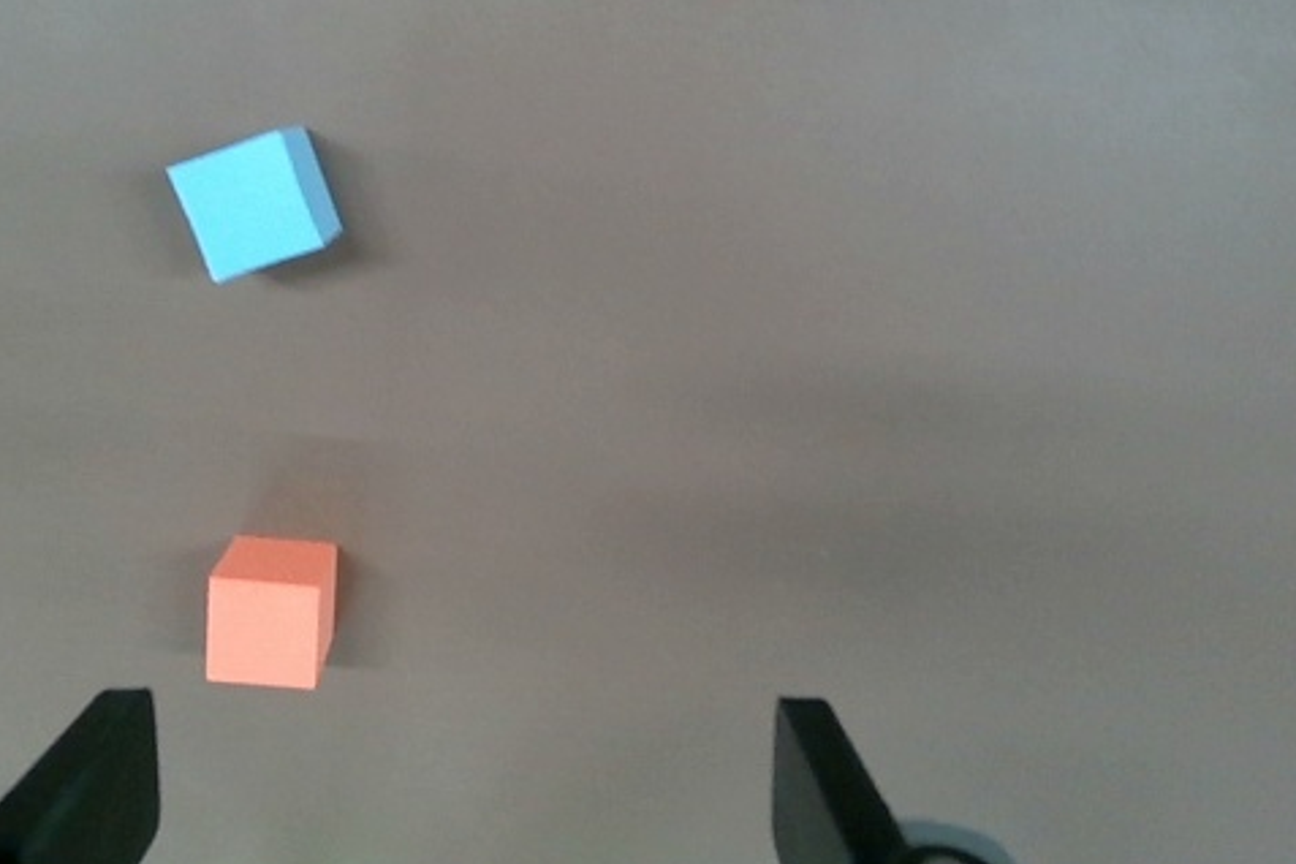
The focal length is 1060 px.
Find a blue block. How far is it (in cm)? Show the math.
Position in the image: (256, 199)
Edge pixels: (236, 145), (276, 263)
Span in pixels = √((276 - 236)² + (263 - 145)²) = 125 px
True span ≈ 6.1 cm
Depth = focal length × true span / span in pixels = 1060 × 6.1 / 125 = 51.7 cm
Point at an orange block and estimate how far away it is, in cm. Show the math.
Position in the image: (270, 590)
Edge pixels: (264, 682), (276, 539)
Span in pixels = √((276 - 264)² + (682 - 539)²) = 144 px
True span ≈ 8.0 cm
Depth = focal length × true span / span in pixels = 1060 × 8.0 / 144 = 58.9 cm
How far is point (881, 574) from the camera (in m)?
0.644
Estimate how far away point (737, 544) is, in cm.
63.6
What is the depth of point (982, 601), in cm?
65.0
